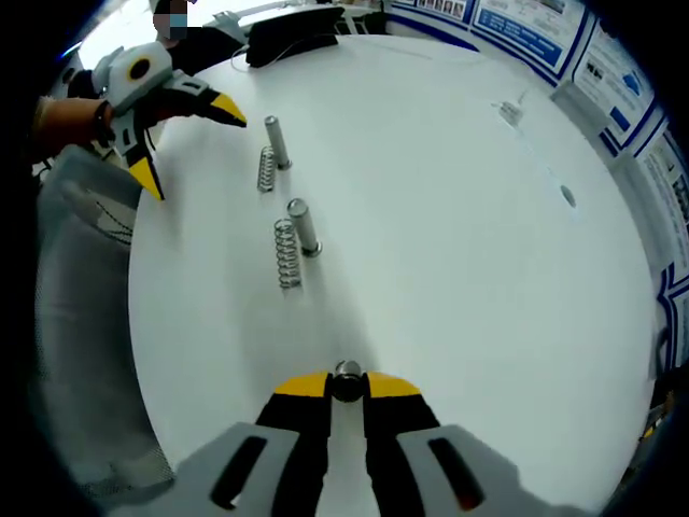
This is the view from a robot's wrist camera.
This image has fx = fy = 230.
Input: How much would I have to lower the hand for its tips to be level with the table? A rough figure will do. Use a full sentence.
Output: The fingertips are 21 mm off the table.
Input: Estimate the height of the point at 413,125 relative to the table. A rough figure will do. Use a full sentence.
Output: Relative to the table, the height of the point at 413,125 is 0 mm.
